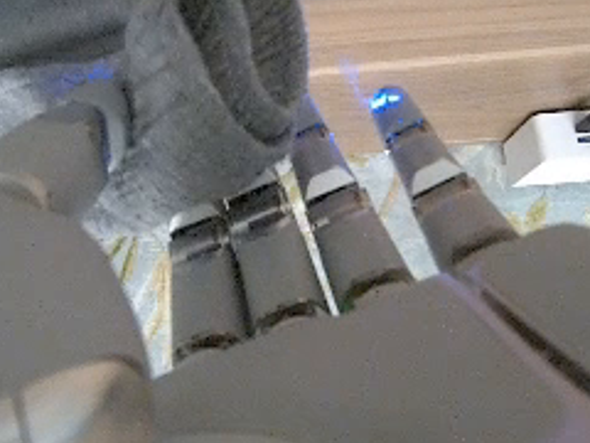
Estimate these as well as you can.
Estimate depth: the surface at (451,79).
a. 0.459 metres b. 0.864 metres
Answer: a
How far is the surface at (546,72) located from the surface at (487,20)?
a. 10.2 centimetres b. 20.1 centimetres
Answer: a
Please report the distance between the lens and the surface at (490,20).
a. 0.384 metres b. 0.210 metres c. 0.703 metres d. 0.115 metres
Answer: a
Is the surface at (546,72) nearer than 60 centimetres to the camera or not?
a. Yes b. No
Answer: a
